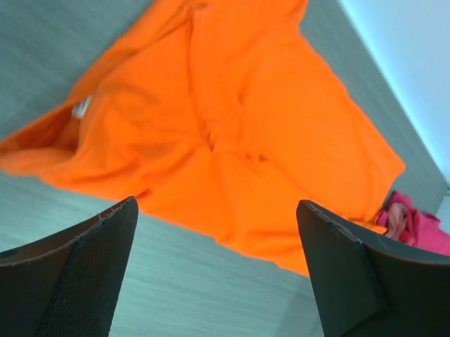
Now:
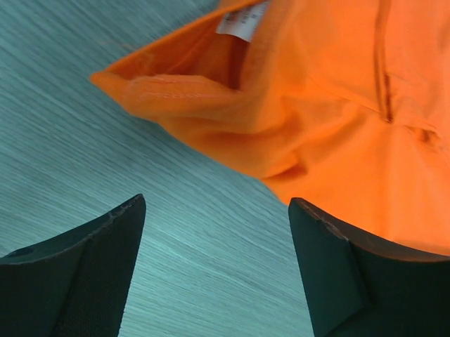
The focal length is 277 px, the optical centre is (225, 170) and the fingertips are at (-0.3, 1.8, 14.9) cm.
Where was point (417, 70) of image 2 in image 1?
[225, 114]
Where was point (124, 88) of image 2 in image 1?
[1, 160]
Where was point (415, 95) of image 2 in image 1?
[227, 131]
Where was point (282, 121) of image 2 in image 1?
[125, 163]
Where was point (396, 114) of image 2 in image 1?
[215, 145]
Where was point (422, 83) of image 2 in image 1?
[231, 121]
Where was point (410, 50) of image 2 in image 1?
[218, 103]
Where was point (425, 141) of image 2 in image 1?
[246, 159]
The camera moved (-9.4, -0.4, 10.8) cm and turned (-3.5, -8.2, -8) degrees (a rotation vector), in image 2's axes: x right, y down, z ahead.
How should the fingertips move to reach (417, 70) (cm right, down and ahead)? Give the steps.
Same point in image 1: (225, 114)
Lens distortion: small
Without the rotation = (225, 114) rotated by (3.5, 8.2, 8) degrees = (274, 99)
Disparity in x = 274 - 417 = -143 px
Pixels from centre = 274 - 225 = 49 px
Depth = (focal length × move right - pixels from centre × move ahead) / disparity = (277 × (-9.4) - 49 × 10.8) / (-143) = (-2603.8 - 529.2) / (-143) = -3133 / (-143) = 21.9 cm
Right of the camera ≈ 15.4 cm
Down from the camera ≈ -8.0 cm
Offset = (right, down, depth) - fingertips = (15.4, -8.0, 21.9) - (-0.3, 1.8, 14.9) = (15.7, -9.8, 7.0) cm
Between the fingers? no
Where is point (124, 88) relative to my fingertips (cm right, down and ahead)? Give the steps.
Same point in image 1: (1, 160)
Lens distortion: small
Without the rotation = (1, 160) rotated by (3.5, 8.2, 8) degrees = (63, 119)
Disparity in x = 63 - 124 = -61 px
Pixels from centre = 63 - 225 = -162 px
Depth = (focal length × move right - pixels from centre × move ahead) / disparity = (277 × (-9.4) - (-162) × 10.8) / (-61) = (-2603.8 - (-1749.6)) / (-61) = -854.2 / (-61) = 14.0 cm
Right of the camera = (x - centre x) × depth / focal length = (124 - 225) × 14.0 / 277 = -5.1 cm
Down from the camera = (y - centre y) × depth / focal length = (88 - 170) × 14.0 / 277 = -4.1 cm
Offset = (right, down, depth) - fingertips = (-5.1, -4.1, 14.0) - (-0.3, 1.8, 14.9) = (-4.8, -5.9, -0.9) cm
Between the fingers? no
